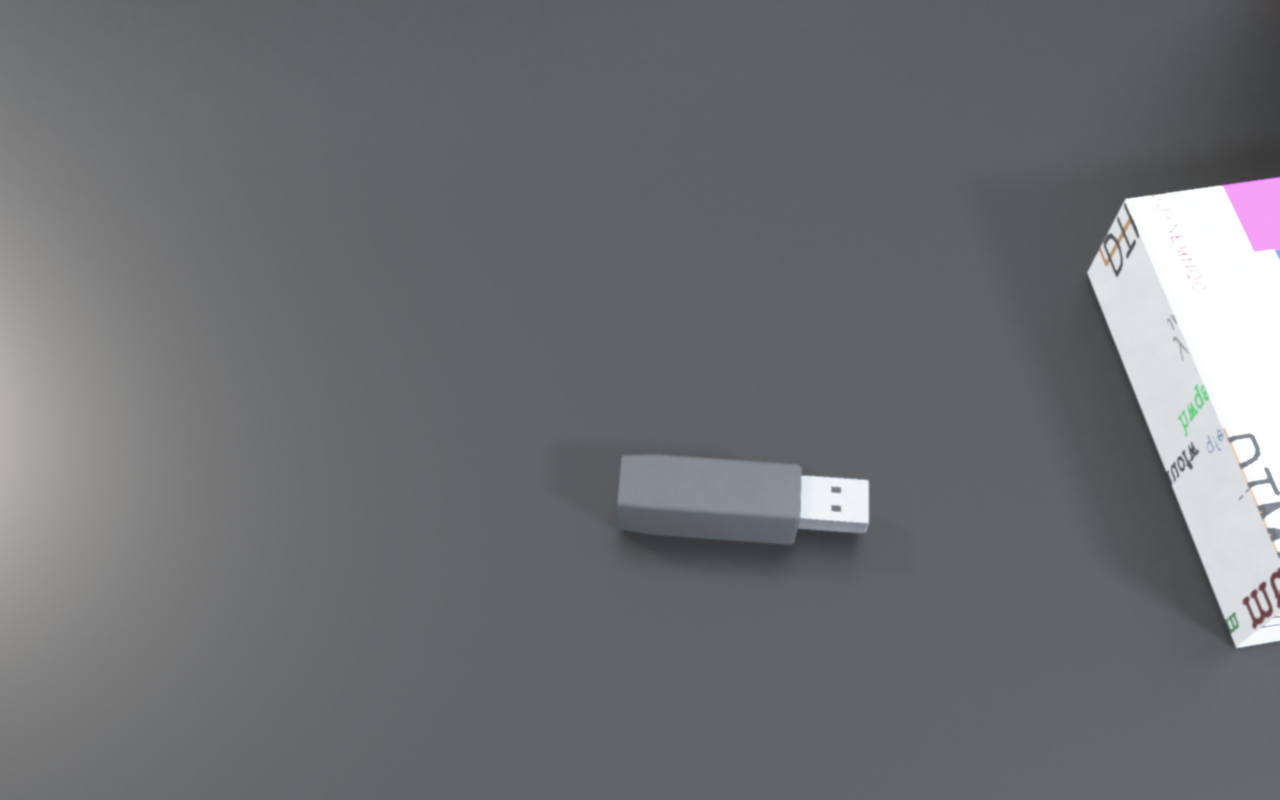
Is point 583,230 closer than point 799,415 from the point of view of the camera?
No

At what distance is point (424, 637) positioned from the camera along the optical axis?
229 millimetres

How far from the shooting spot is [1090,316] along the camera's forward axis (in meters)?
0.26

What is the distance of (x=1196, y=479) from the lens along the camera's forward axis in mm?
232

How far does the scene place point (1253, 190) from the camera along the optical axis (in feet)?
0.80

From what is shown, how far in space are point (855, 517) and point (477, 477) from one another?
68mm

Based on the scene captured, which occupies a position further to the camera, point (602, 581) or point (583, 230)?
point (583, 230)

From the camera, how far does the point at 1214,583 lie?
231 millimetres

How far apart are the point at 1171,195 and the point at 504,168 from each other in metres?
0.13

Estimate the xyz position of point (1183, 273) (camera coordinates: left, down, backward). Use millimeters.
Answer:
(-95, -22, -234)

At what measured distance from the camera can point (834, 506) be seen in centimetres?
22.9

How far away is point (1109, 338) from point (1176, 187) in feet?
0.14

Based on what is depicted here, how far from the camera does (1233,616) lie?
0.23m

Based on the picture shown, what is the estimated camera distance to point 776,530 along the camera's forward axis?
23.1cm

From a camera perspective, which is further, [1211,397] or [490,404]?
[490,404]

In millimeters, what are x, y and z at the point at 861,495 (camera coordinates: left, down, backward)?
(-38, 16, -230)

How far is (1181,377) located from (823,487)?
0.214 ft
